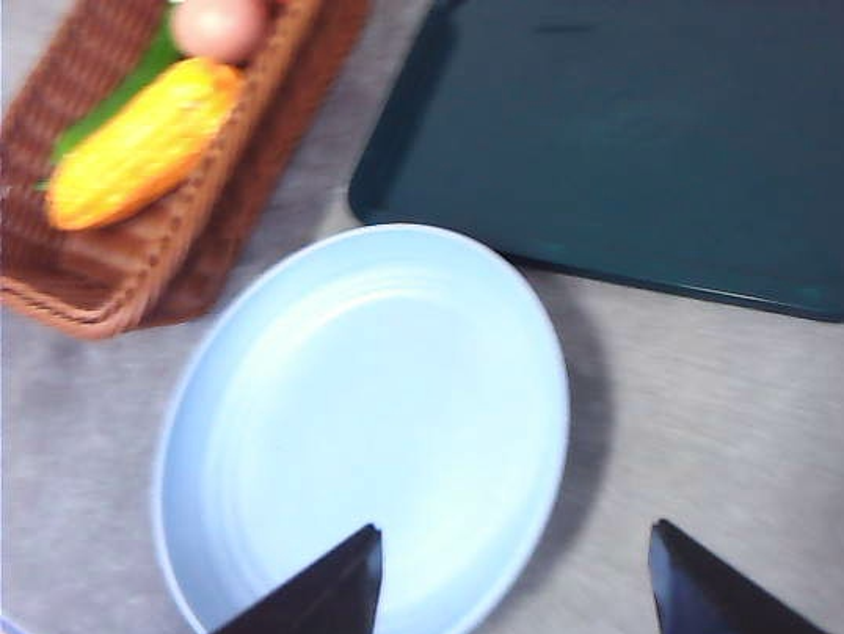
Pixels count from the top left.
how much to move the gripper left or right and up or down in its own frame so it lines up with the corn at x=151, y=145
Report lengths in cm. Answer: left by 20, up by 5
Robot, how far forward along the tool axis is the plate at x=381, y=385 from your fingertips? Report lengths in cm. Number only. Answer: 21
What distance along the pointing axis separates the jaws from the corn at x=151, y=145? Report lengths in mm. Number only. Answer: 304
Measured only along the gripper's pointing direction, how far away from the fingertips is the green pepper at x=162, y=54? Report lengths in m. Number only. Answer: 0.37
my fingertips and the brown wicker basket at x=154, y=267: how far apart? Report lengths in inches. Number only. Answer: 11
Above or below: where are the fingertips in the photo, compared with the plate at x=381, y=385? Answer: Below
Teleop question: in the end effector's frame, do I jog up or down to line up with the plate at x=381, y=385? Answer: down
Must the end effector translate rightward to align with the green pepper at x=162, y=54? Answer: No
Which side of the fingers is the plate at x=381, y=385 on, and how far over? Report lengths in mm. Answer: left by 63
